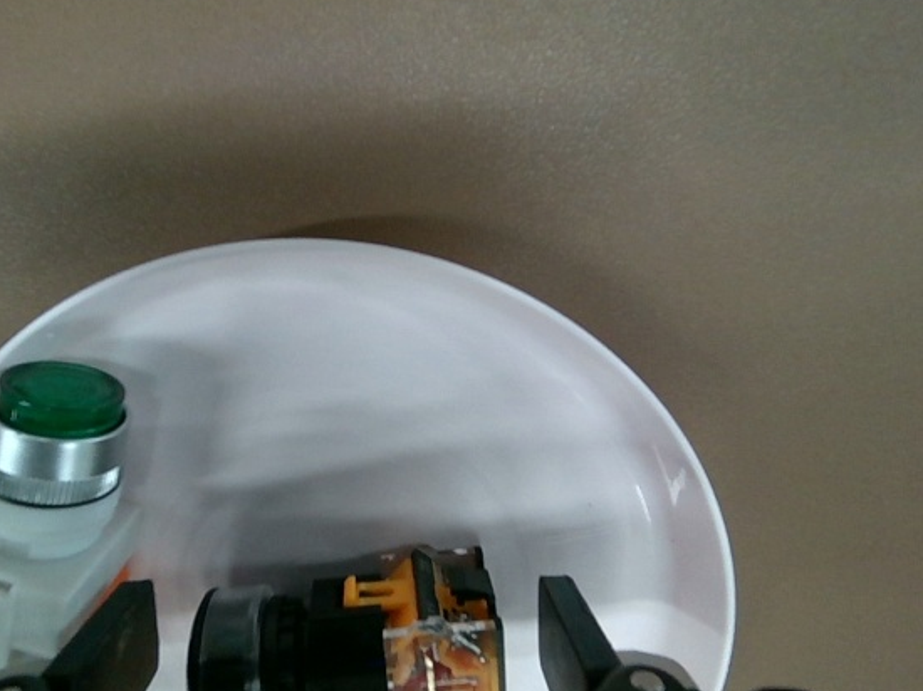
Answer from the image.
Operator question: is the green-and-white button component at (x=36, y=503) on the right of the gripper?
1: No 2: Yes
1
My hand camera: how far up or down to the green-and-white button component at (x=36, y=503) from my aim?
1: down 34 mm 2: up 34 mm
2
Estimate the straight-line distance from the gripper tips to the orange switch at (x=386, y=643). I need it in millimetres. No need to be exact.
26 mm
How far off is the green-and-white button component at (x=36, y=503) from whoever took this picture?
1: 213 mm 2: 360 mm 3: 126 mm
3
